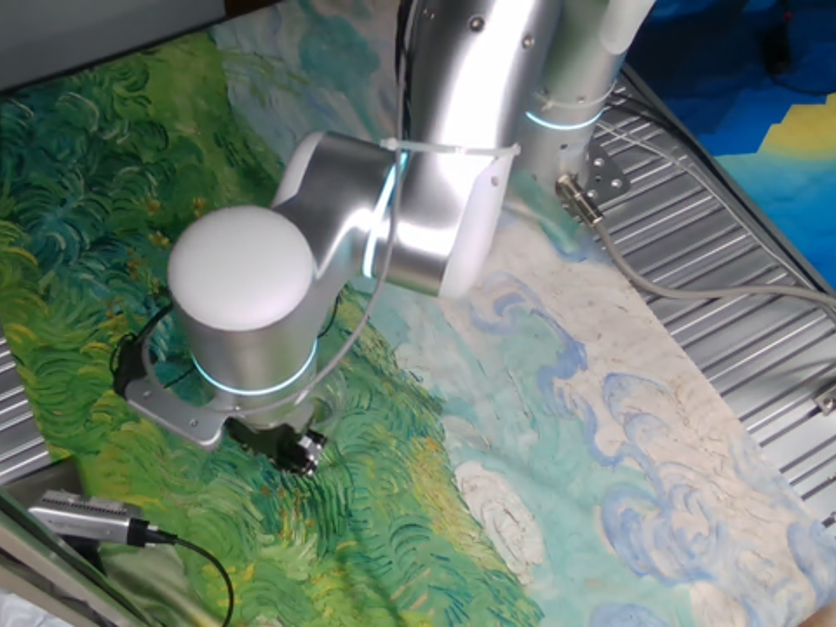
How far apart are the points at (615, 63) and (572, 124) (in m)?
0.10
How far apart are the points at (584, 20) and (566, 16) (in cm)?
2.5
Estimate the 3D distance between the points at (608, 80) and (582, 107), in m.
0.04
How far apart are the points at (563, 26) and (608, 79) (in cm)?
10.6
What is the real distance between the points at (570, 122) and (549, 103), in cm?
4.5
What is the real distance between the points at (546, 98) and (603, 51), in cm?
10.4
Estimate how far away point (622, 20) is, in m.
0.90
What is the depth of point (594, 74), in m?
1.00
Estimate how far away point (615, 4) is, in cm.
88.1
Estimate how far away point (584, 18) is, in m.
0.93
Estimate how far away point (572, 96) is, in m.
1.03
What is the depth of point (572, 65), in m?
0.99
